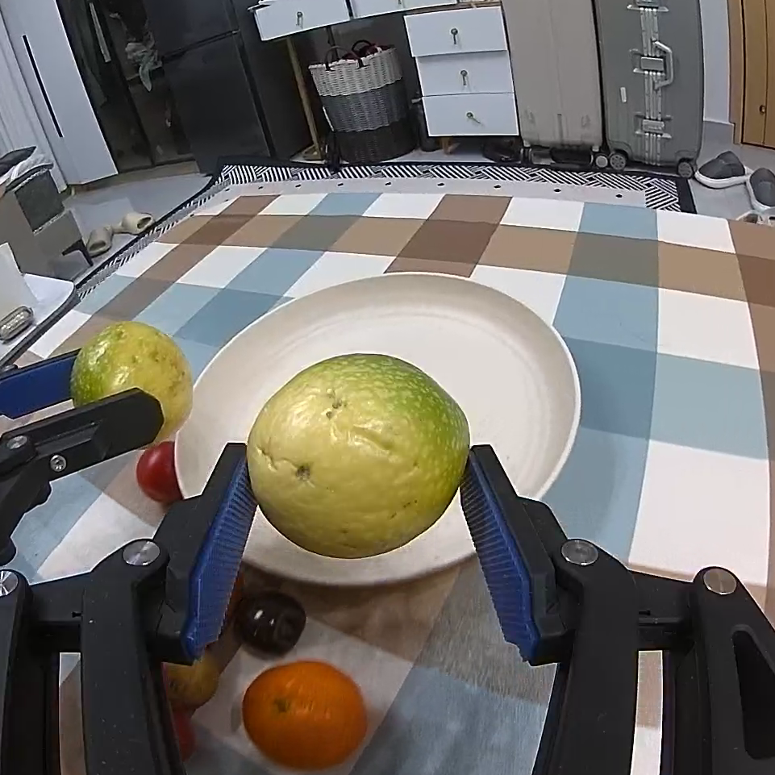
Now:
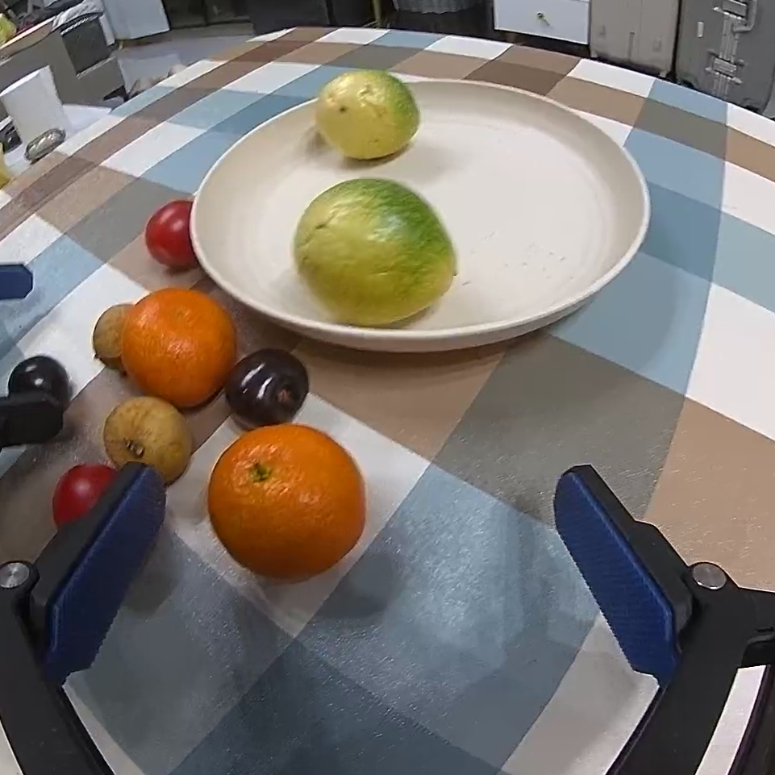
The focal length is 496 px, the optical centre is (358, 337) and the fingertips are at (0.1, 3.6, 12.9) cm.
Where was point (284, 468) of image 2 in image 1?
[299, 699]
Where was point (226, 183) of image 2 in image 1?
[204, 411]
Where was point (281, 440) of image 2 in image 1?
[293, 677]
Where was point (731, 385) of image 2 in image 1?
[670, 538]
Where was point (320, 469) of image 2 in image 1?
[326, 695]
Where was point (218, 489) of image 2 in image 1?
[250, 718]
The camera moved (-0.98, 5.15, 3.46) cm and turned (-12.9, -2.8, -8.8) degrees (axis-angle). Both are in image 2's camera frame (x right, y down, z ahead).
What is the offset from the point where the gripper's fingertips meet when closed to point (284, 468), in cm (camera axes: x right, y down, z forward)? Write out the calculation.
In image 1: (299, 699)
Lens distortion: too large to triangulate
Estimated depth ≈ 12.4 cm
Right of the camera = (x - centre x) · depth / focal length = (284 - 358) · 12.4 / 496 = -1.9 cm
Down from the camera = (y - centre y) · depth / focal length = (468 - 337) · 12.4 / 496 = 3.3 cm
Offset = (right, down, depth) - fingertips = (-1.9, 3.3, 12.4) - (0.1, 3.6, 12.9) = (-2.0, -0.3, -0.5) cm
Between the fingers? maybe
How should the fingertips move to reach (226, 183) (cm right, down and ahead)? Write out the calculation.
In image 1: (204, 411)
Lens distortion: too large to triangulate
Estimated depth ≈ 24.2 cm
Right of the camera ≈ -6.9 cm
Down from the camera ≈ -8.0 cm
Offset = (right, down, depth) - fingertips = (-6.9, -8.0, 24.2) - (0.1, 3.6, 12.9) = (-7.0, -11.6, 11.3) cm
Between the fingers? no
